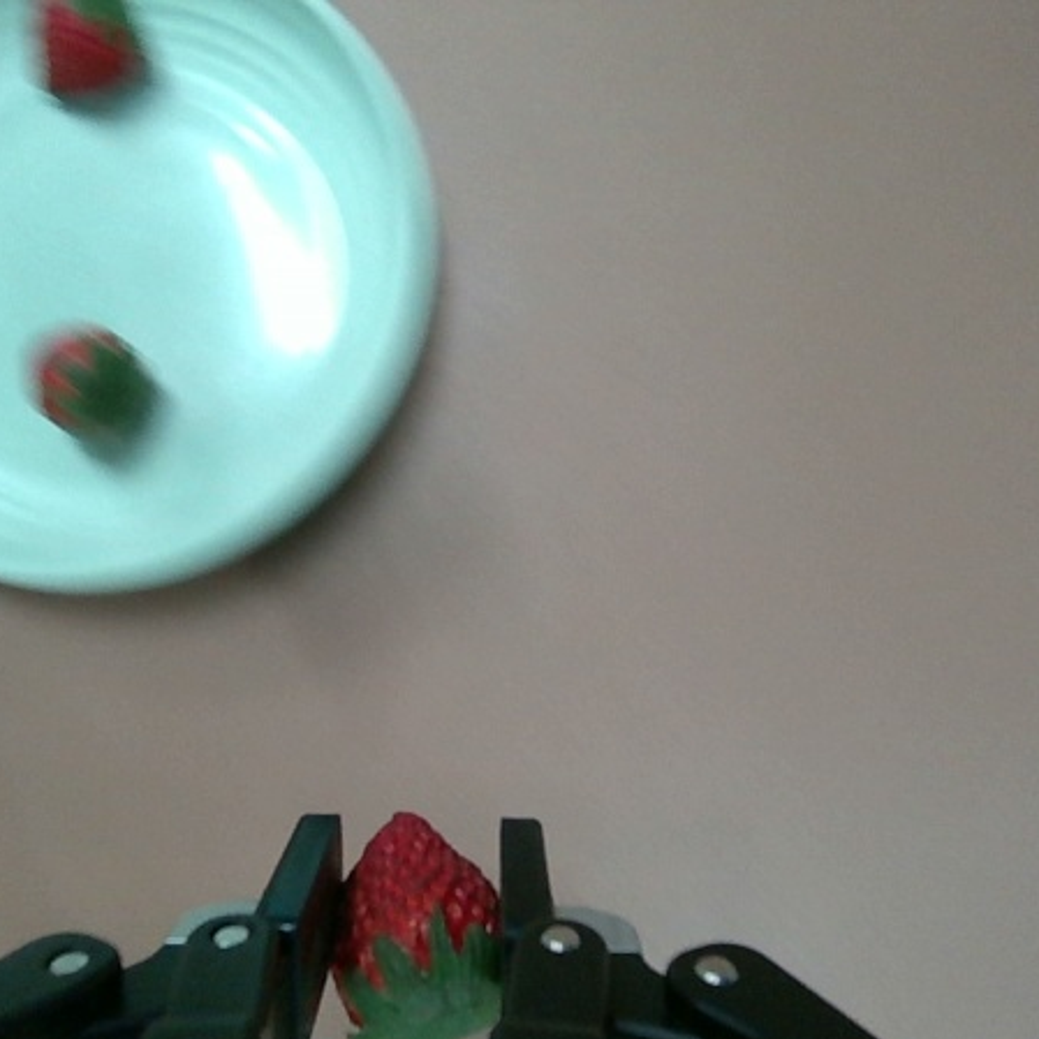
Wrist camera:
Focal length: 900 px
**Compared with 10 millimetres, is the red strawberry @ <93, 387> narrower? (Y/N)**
N

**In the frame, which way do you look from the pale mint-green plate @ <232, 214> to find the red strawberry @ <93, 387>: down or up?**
down

